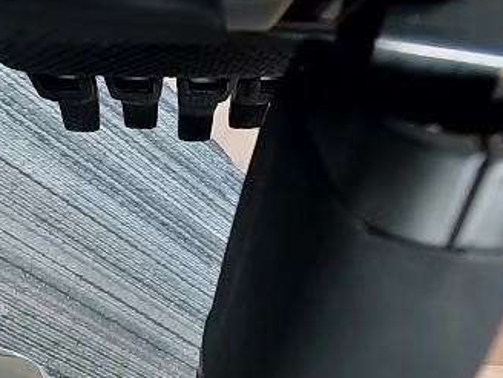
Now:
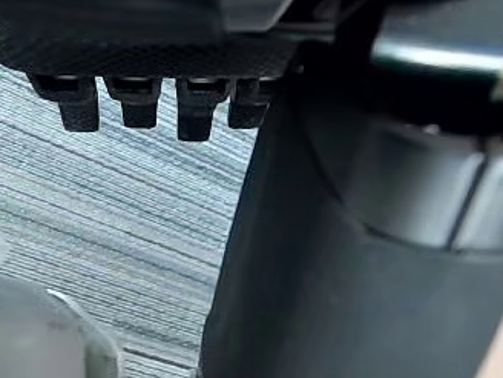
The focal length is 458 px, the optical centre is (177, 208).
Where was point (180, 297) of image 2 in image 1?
[120, 352]
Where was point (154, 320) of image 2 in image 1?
[88, 373]
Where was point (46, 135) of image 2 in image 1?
[16, 162]
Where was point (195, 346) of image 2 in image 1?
out of view
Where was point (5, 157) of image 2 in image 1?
out of view
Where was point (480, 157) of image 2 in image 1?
on the gripper
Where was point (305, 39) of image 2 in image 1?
on the gripper
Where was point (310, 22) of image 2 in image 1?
on the gripper
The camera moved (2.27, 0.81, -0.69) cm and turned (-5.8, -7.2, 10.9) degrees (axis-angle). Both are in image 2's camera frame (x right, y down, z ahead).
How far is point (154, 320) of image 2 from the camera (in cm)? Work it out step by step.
Match in image 1: (88, 373)
Lens distortion: small
Without the rotation = (88, 373) rotated by (5.8, 7.2, -10.9) degrees = (175, 329)
Parallax in x = 175 - 154 = 21 px
Pixels from centre = 175 - 177 = -2 px
Depth = (focal length × move right - pixels from centre × move ahead) / parallax = (458 × 2.27 - (-2) × (-0.69)) / 21 = (1039.66 - 1.38) / 21 = 1038.28 / 21 = 49.4 cm
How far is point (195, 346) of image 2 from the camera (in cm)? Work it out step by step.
Match in image 1: out of view, so can't triangulate
Depth ≈ 51.6 cm
